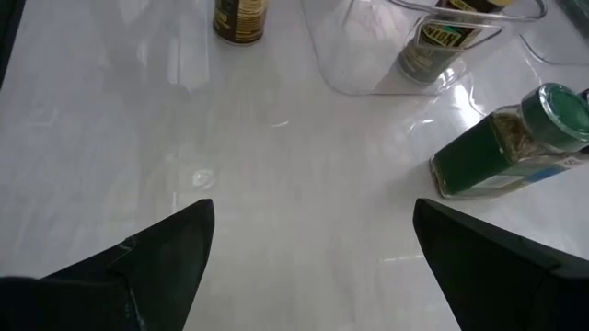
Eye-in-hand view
The correct sideways move for the gripper to avoid the lid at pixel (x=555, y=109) is to the left.
to line up with the gripper, the green-lidded spice jar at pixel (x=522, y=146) should go in the frame to the left.
